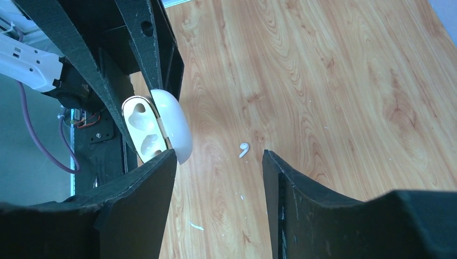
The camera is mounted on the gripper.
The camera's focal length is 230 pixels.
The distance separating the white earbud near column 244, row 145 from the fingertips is 0.328 m.
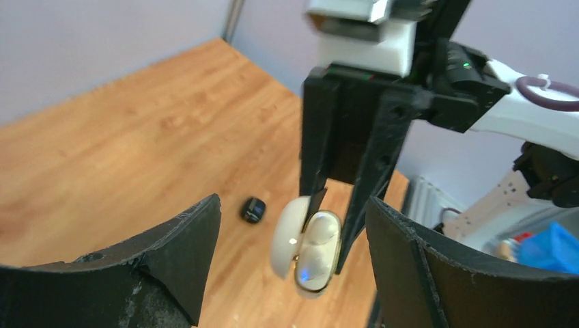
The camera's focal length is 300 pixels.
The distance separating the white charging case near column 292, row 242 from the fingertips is 0.032 m.
